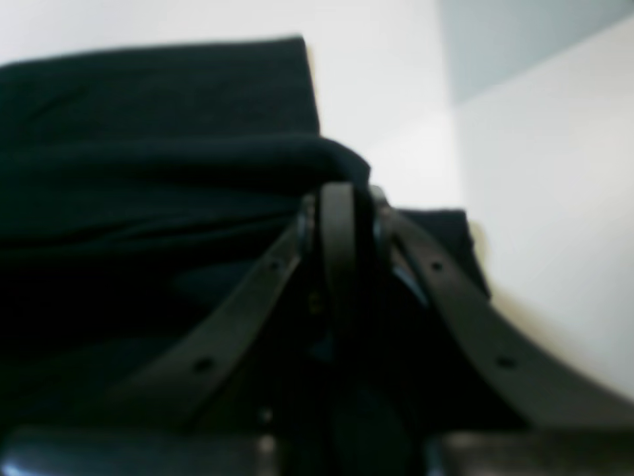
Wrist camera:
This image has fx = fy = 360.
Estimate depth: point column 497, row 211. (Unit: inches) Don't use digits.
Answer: Seven inches
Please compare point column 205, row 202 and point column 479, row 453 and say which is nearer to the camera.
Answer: Point column 479, row 453
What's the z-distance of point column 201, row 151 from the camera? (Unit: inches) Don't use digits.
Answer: Seven inches
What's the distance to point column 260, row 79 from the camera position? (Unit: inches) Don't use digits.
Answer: Eight inches
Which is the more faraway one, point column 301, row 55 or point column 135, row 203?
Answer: Point column 301, row 55
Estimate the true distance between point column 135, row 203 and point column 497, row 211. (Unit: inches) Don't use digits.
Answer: Seven inches
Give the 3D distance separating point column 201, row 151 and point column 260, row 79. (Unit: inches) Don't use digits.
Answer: Two inches
